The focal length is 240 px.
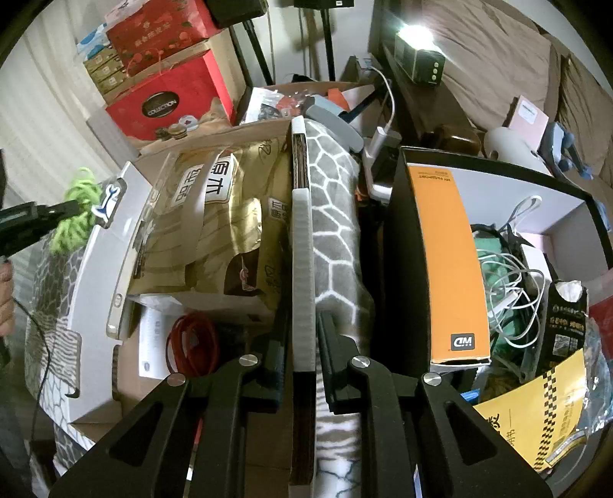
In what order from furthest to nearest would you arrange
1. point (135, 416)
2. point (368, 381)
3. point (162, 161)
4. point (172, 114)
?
point (172, 114)
point (162, 161)
point (368, 381)
point (135, 416)

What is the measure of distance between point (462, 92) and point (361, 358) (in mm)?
729

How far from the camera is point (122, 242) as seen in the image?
16.5cm

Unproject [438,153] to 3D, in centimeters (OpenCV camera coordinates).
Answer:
(10.4, -7.7, 14.4)

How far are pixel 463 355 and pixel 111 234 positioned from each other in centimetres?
26.3

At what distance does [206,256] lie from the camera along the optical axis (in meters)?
0.112

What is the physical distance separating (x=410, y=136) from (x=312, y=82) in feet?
1.256

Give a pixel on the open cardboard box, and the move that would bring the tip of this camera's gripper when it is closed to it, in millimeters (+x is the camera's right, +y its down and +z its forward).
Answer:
(127, 364), offset (-157, 62, 23)

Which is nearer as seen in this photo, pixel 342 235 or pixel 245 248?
pixel 245 248

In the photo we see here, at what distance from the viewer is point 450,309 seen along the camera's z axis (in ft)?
0.329

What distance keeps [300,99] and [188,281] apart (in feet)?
2.057

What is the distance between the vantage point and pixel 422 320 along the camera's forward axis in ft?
0.349

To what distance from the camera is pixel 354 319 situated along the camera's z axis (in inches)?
6.30

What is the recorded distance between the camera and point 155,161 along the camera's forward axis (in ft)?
0.607

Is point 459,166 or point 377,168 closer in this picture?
point 459,166

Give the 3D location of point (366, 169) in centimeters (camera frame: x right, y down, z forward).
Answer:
(13.0, -16.9, 43.7)

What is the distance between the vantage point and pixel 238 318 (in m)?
0.140

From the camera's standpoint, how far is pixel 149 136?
1.739 feet
